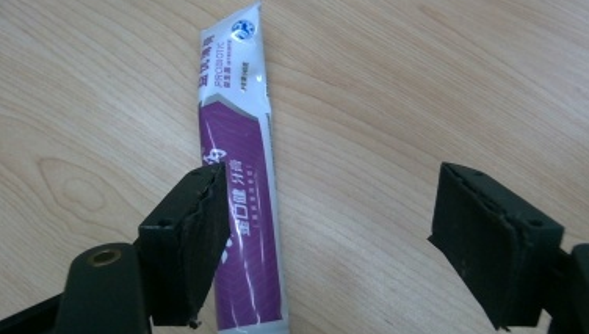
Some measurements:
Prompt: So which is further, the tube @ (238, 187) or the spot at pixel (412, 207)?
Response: the spot at pixel (412, 207)

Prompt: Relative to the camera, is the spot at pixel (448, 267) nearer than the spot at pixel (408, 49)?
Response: yes

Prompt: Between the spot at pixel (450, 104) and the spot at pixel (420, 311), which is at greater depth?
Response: the spot at pixel (450, 104)

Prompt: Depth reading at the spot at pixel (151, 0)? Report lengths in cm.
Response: roughly 22.5 cm

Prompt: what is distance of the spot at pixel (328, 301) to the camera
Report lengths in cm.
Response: roughly 16.4 cm

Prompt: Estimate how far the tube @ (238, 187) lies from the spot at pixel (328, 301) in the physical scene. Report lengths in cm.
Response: roughly 7.0 cm

